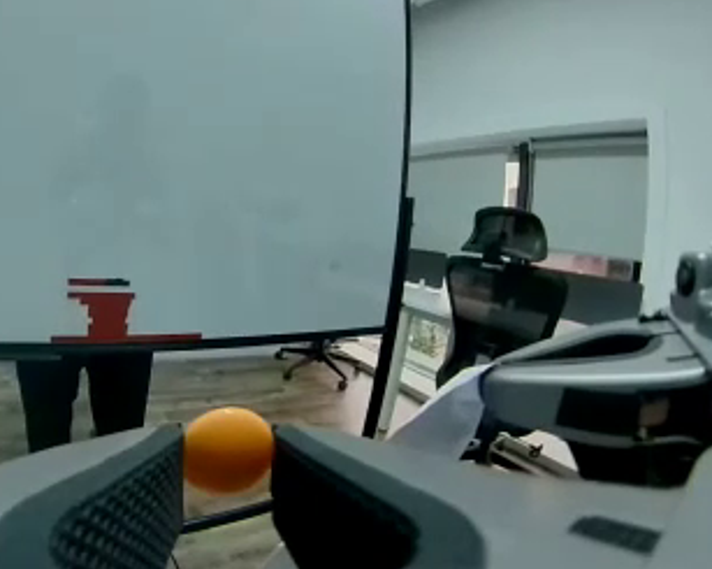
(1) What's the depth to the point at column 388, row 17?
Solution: 29.1 in.
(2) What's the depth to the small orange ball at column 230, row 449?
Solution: 4.3 in.
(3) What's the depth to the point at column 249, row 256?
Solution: 23.3 in.
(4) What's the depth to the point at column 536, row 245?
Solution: 51.2 in.
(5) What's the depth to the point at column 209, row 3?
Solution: 17.7 in.
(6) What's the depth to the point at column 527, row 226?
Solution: 51.8 in.
